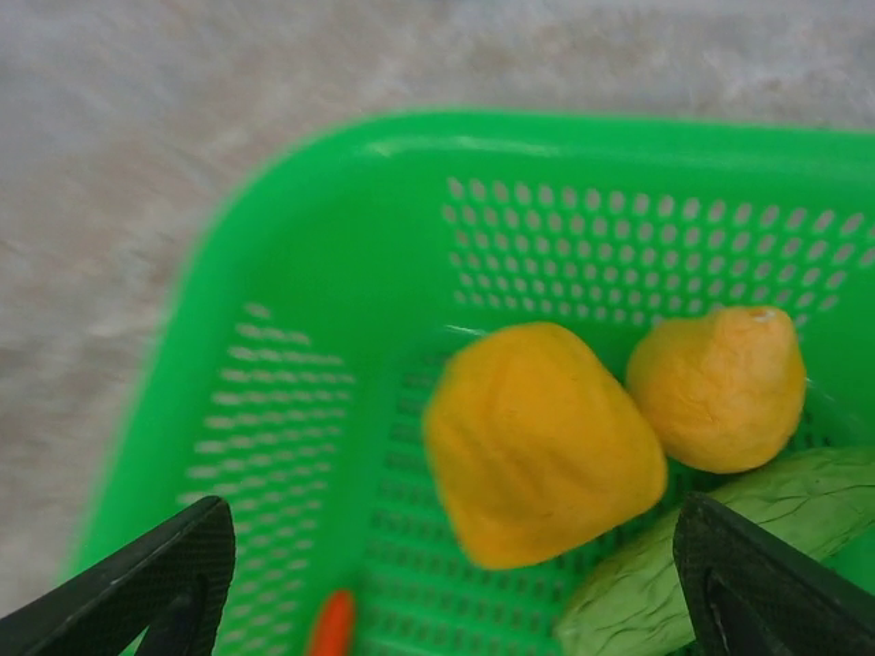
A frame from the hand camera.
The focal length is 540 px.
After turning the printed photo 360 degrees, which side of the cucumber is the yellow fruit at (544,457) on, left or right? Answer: left
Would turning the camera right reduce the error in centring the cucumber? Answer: yes
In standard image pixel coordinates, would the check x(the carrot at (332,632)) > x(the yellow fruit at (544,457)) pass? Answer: no
